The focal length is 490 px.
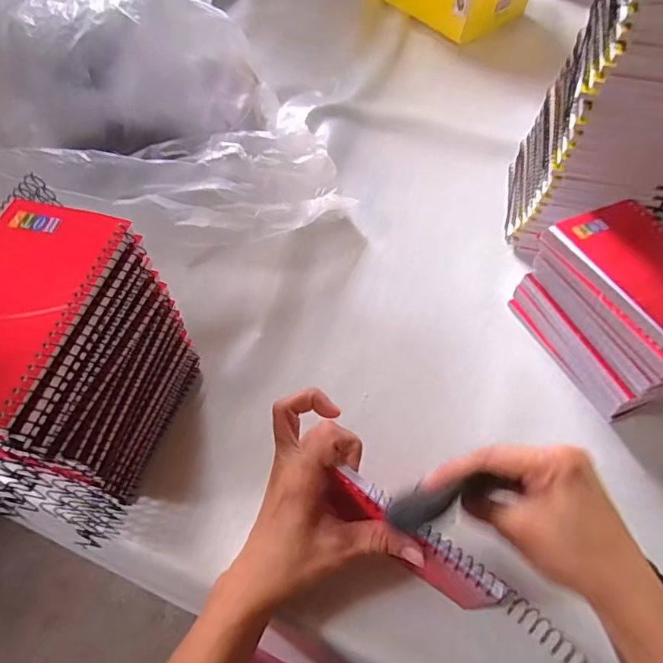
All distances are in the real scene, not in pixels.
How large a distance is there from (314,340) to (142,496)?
0.195m

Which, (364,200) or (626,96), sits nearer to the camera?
(626,96)

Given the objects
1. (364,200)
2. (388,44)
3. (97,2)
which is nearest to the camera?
(97,2)

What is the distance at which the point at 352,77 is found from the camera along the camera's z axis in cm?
66.3

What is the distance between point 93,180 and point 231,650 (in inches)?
14.28

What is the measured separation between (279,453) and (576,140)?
0.335m

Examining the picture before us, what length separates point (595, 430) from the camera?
427 millimetres

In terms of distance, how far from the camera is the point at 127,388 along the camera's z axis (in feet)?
1.041

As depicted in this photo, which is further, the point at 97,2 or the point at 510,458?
the point at 97,2

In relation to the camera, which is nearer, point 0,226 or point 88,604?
point 0,226

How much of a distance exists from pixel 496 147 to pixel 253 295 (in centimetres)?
35.0

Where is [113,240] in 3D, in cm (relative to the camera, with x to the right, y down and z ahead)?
(-12.6, -5.3, 26.9)

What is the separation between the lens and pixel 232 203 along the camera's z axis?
1.502 ft

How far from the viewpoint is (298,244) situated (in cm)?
52.1

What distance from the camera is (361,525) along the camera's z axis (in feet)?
1.034

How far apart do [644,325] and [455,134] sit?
1.133 feet

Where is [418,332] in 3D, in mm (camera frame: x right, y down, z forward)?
(77, -1, 472)

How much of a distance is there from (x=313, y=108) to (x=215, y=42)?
0.574 feet

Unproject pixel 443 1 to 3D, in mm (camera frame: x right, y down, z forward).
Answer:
(154, -466, 695)

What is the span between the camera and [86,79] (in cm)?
42.5

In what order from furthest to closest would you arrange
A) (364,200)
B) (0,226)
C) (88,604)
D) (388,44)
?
(88,604), (388,44), (364,200), (0,226)

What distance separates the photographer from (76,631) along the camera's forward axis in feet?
3.212

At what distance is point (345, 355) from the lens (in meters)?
0.453
